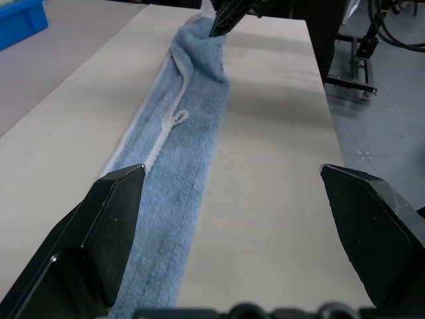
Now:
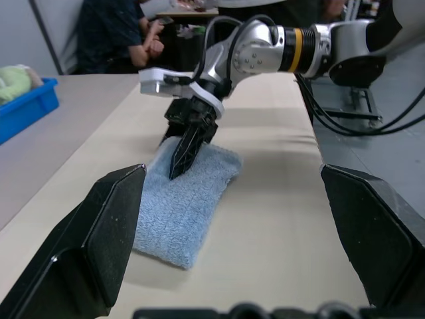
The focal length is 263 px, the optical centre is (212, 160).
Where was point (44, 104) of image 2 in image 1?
[31, 21]
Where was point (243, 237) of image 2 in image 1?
[244, 170]
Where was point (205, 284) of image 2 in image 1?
[204, 207]
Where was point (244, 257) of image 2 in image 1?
[243, 187]
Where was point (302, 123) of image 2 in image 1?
[309, 72]
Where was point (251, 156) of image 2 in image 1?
[255, 97]
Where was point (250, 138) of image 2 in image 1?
[254, 80]
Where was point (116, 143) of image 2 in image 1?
[113, 70]
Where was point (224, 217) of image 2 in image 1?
[225, 150]
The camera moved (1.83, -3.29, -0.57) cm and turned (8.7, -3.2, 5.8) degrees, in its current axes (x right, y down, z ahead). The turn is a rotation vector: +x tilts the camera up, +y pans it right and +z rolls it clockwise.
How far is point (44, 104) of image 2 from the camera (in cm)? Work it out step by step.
In image 1: (31, 21)
Lens distortion: small
Corrected for the turn = (31, 21) rotated by (-8.7, 3.2, -5.8) degrees = (52, 88)
Parallax in y = 88 - 104 = -16 px
Pixels from centre = 88 - 160 = -72 px
Depth = (focal length * move down - pixels from centre * move ahead) / parallax = (263 * (-3.29) - (-72) * (-0.57)) / (-16) = (-865.27 - 41.04) / (-16) = -906.31 / (-16) = 56.6 cm
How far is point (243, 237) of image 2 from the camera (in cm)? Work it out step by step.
In image 1: (244, 170)
Lens distortion: small
Corrected for the turn = (244, 170) rotated by (-8.7, 3.2, -5.8) degrees = (263, 207)
Parallax in y = 207 - 237 = -30 px
Pixels from centre = 207 - 160 = 47 px
Depth = (focal length * move down - pixels from centre * move ahead) / parallax = (263 * (-3.29) - 47 * (-0.57)) / (-30) = (-865.27 - (-26.79)) / (-30) = -838.48 / (-30) = 27.9 cm
